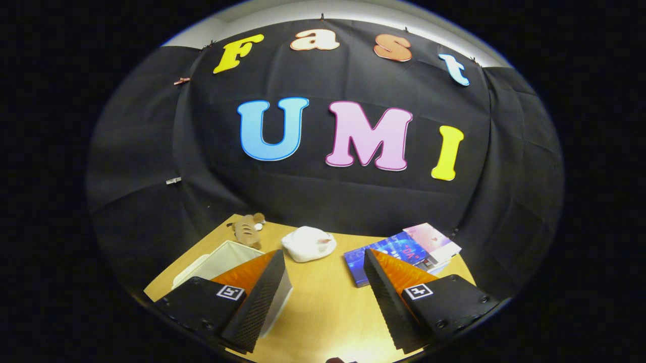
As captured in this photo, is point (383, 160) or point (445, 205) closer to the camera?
point (383, 160)

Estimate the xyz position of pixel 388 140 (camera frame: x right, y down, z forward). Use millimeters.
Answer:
(257, -228, 639)

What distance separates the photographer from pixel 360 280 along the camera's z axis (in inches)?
16.61

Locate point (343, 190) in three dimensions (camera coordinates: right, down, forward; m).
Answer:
(0.073, 0.014, 0.730)

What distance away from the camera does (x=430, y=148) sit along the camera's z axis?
25.13 inches

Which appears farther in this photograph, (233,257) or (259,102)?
(259,102)

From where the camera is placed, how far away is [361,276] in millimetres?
438

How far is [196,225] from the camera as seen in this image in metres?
0.76

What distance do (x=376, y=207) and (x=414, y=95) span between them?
636 mm

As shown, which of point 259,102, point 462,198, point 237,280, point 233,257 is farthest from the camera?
point 462,198

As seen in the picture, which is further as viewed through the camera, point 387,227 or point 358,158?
point 387,227

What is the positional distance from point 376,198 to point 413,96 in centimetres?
58.1

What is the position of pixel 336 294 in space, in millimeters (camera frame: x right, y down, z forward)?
(27, 369, 403)

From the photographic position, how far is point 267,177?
73.0 centimetres

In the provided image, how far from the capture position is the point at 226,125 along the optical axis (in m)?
0.64

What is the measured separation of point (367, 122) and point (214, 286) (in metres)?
0.70

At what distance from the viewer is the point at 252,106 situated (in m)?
0.60

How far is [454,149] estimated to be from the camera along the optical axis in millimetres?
630

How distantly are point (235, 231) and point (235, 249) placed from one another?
0.793ft

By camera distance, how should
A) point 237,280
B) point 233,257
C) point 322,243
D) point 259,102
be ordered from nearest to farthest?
point 237,280 → point 233,257 → point 322,243 → point 259,102

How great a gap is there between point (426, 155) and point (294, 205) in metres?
0.68

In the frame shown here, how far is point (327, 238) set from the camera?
0.54 meters

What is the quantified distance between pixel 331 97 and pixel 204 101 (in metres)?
0.69
